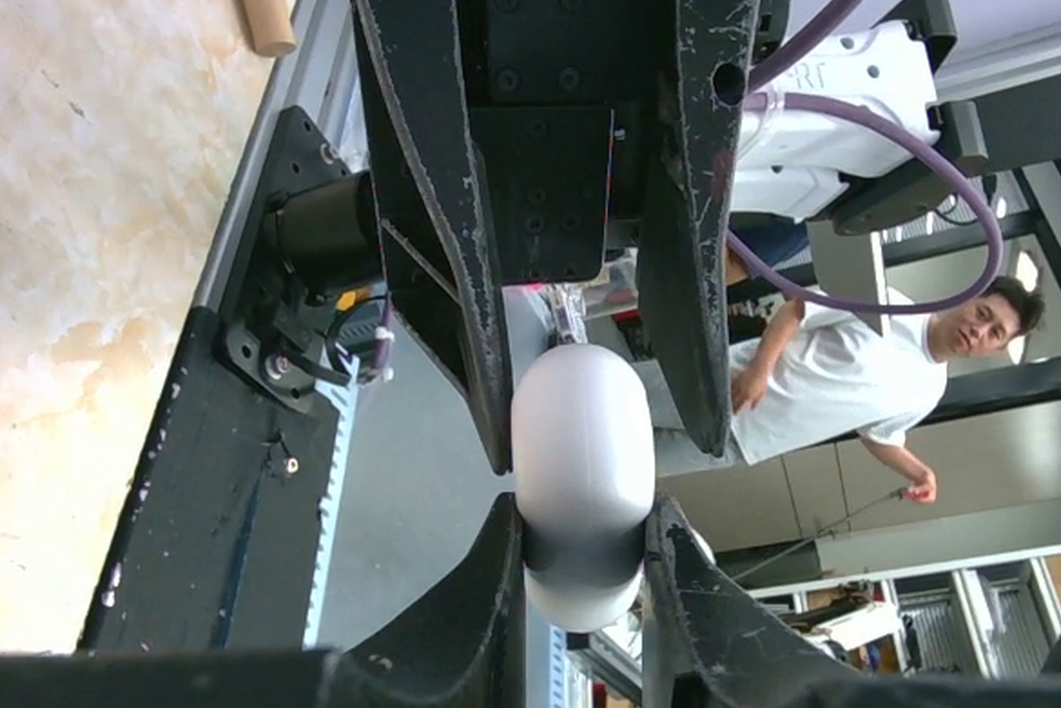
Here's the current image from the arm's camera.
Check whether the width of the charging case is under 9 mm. No
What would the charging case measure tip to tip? 51 mm
